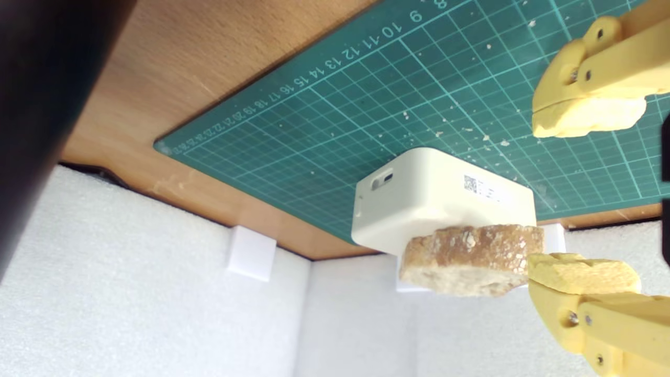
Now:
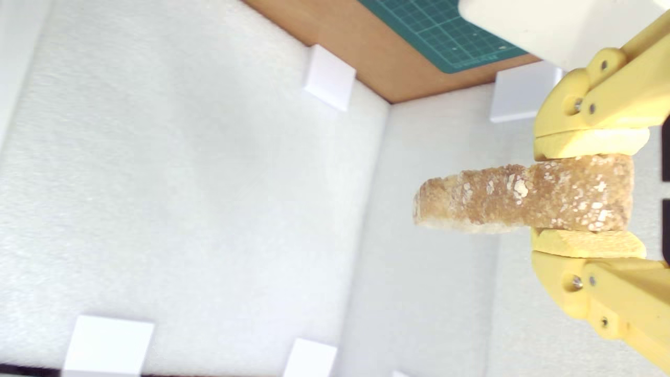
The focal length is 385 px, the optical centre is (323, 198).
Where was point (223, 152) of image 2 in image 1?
[143, 354]
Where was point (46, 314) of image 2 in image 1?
out of view
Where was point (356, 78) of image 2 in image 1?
[277, 247]
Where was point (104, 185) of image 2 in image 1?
out of view
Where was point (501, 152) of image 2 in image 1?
[409, 321]
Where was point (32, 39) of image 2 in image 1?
out of view
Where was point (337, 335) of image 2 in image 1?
out of view
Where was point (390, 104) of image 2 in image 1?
[311, 262]
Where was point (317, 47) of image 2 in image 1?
[238, 227]
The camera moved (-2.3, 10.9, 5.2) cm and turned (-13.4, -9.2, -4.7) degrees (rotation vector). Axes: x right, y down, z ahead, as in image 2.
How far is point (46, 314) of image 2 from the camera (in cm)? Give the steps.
Same point in image 1: out of view, so can't triangulate
Depth by eye ≈ 36.4 cm
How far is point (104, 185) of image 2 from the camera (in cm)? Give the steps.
Same point in image 1: out of view, so can't triangulate
Depth by eye ≈ 39.2 cm
